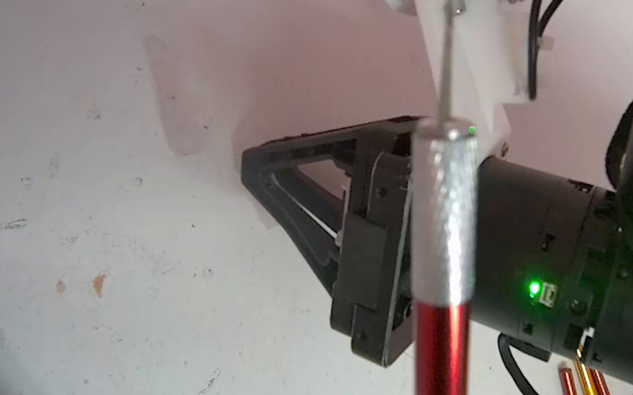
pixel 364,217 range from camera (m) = 0.176
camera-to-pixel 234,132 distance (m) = 0.244
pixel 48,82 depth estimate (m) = 0.225
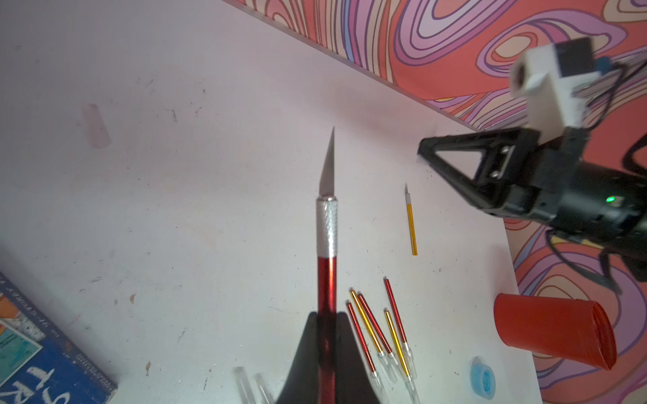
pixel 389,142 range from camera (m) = 0.474
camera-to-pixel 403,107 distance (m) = 0.532
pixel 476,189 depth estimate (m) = 0.210
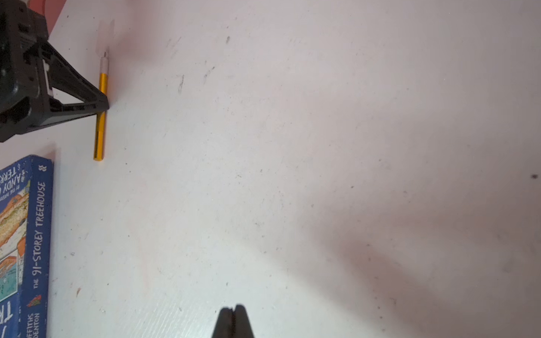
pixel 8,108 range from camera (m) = 0.155
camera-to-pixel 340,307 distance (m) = 0.136
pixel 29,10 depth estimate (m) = 0.162
